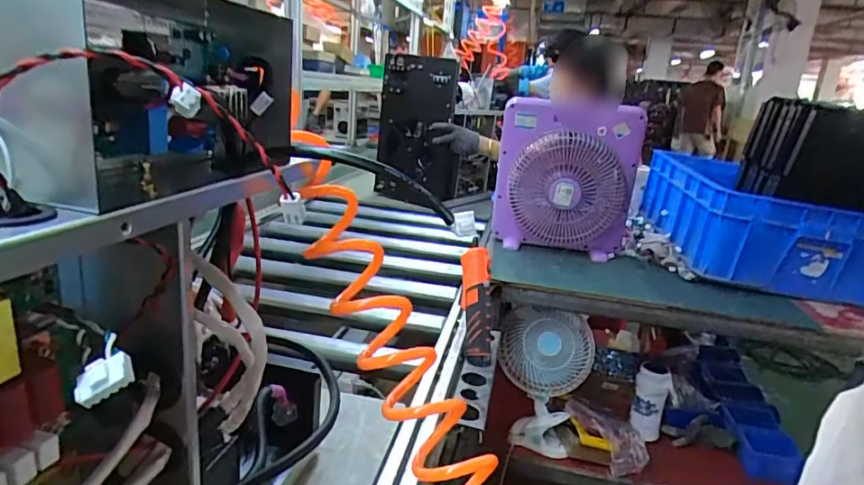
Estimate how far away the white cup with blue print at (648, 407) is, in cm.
125.8
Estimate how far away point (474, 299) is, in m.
0.853
